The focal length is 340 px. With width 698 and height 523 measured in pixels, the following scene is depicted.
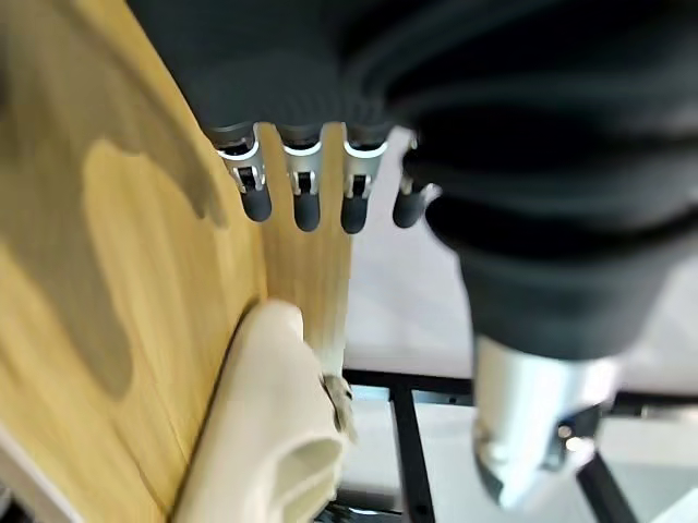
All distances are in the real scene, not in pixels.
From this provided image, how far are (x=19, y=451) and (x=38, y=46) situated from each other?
0.11 m

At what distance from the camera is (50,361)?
9.7 cm

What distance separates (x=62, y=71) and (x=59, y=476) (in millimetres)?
119

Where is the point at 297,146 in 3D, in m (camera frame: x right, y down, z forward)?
(-0.022, -0.048, 0.119)

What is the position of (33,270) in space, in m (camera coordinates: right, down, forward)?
(-0.086, -0.003, 0.089)

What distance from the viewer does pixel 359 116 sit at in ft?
0.21

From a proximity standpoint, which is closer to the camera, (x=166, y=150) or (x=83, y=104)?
(x=83, y=104)

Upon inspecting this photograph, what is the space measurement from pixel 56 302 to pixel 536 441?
13.4cm

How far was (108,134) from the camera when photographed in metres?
0.10

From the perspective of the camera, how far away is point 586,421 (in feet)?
0.25

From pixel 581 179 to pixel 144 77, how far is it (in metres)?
0.14

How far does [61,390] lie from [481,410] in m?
0.12

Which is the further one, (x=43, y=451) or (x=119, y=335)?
(x=119, y=335)

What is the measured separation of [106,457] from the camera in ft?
0.41

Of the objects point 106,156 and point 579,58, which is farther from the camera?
point 106,156

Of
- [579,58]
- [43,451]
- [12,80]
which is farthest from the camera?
[43,451]

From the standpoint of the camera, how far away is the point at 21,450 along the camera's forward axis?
0.303 ft

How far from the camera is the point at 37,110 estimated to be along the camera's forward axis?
0.08 metres

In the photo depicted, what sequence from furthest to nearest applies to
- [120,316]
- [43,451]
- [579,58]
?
[120,316] → [43,451] → [579,58]

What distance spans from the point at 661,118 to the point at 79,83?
0.423ft

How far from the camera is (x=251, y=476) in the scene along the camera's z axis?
18.6cm

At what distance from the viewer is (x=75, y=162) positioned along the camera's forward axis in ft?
0.32

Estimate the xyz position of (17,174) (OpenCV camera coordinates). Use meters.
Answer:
(-0.083, -0.026, 0.082)
